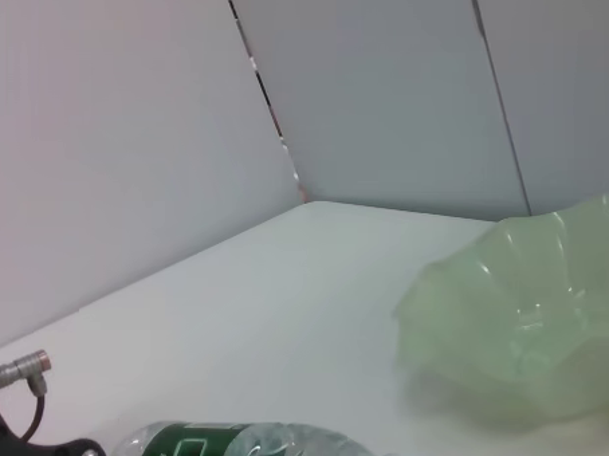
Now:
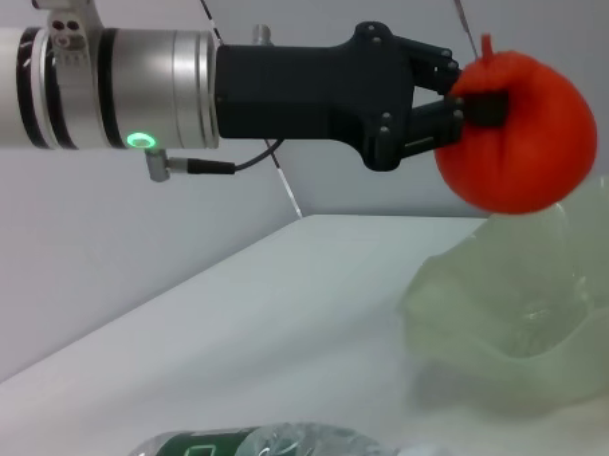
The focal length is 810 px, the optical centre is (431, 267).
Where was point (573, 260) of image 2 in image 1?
[571, 275]
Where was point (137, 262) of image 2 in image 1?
[142, 236]
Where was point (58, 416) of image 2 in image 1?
[55, 387]
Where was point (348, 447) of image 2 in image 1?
[336, 452]
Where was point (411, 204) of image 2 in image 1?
[416, 199]
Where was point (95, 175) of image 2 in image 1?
[106, 148]
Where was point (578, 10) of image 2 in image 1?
[595, 25]
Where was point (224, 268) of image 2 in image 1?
[227, 249]
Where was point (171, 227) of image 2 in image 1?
[177, 204]
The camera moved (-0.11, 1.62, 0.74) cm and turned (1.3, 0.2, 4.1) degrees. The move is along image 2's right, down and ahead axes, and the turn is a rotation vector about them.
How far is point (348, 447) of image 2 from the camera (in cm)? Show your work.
In image 1: (336, 452)
Lens distortion: small
Corrected for the turn = (336, 452) rotated by (-1.3, -0.2, -4.1) degrees = (347, 478)
Shift in y = 478 − 447 = 31 px
Pixels from centre = 478 − 267 = 211 px
Depth = (focal length × move down − pixels from centre × move ahead) ÷ shift = (810 × 1.62 − 211 × 0.74) ÷ 31 = (1312.2 − 156.14) ÷ 31 = 1156.06 ÷ 31 = 37.3 cm
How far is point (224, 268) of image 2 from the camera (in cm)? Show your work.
In image 1: (227, 249)
Lens distortion: small
Corrected for the turn = (227, 249) rotated by (-1.3, -0.2, -4.1) degrees = (224, 282)
Shift in y = 282 − 268 = 14 px
Pixels from centre = 282 − 267 = 15 px
Depth = (focal length × move down − pixels from centre × move ahead) ÷ shift = (810 × 1.62 − 15 × 0.74) ÷ 14 = (1312.2 − 11.1) ÷ 14 = 1301.1 ÷ 14 = 92.9 cm
